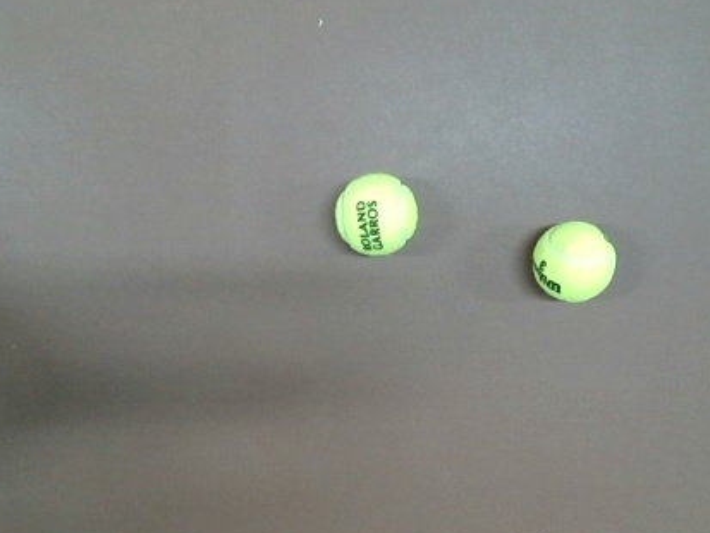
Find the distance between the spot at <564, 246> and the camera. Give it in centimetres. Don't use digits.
fifty-four centimetres
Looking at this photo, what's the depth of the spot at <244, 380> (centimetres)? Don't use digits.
sixty-two centimetres
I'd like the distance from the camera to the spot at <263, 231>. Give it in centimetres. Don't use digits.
sixty centimetres
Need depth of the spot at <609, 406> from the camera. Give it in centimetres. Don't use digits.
sixty-one centimetres
